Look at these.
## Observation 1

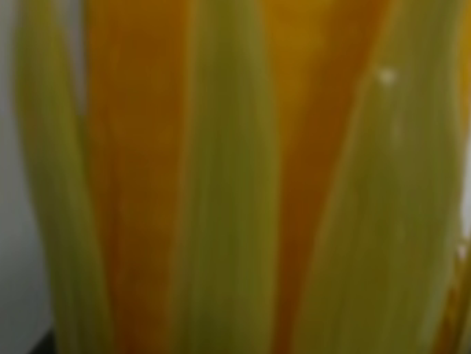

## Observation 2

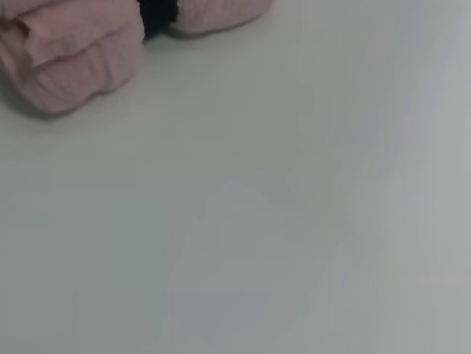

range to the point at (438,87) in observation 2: 489 mm.
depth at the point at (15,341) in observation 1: 126 mm.
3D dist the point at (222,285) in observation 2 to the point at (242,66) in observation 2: 150 mm.
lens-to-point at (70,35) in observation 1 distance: 108 mm.
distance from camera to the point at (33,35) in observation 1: 108 mm.
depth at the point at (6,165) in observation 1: 115 mm.
